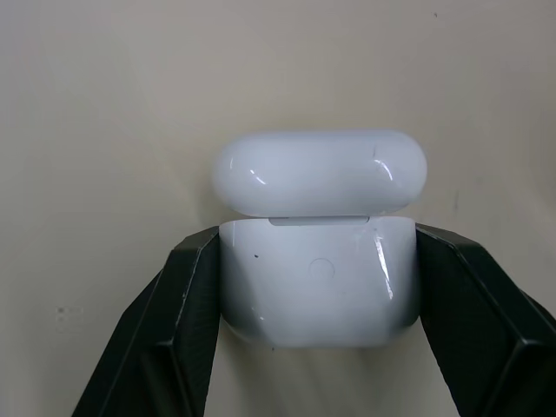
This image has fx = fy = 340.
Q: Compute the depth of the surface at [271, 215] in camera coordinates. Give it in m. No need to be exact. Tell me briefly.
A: Depth: 0.08 metres.
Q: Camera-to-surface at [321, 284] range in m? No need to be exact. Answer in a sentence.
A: It's about 0.08 metres away.
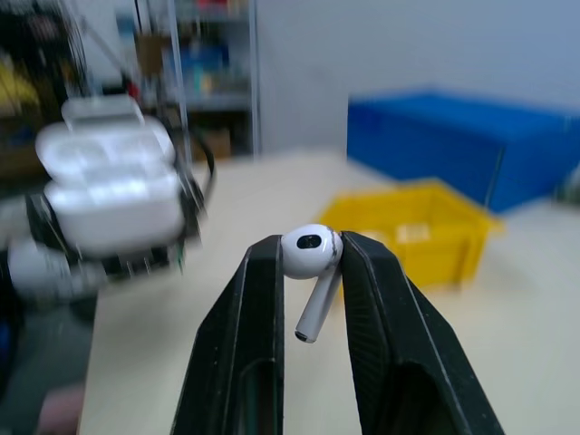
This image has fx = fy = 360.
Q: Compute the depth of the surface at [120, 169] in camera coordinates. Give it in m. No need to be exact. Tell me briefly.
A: Depth: 0.15 metres.
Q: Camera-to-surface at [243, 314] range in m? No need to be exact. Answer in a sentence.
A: It's about 0.06 metres away.
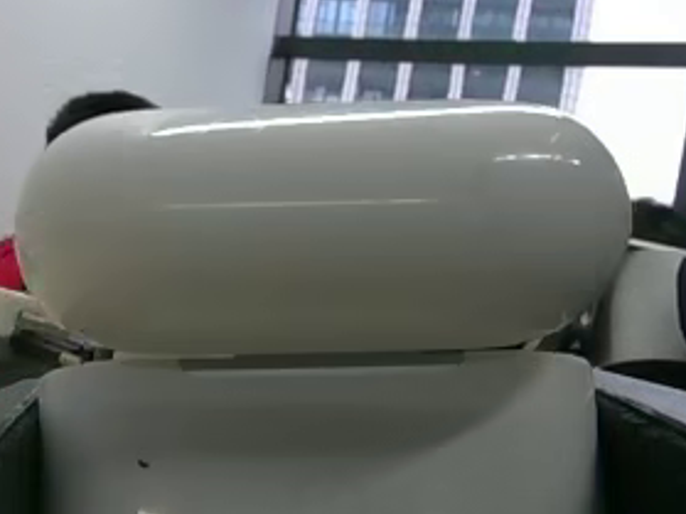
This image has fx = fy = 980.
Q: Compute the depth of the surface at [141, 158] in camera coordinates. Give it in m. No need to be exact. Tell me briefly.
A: Depth: 0.08 metres.
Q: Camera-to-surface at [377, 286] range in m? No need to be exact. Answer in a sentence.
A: It's about 0.08 metres away.
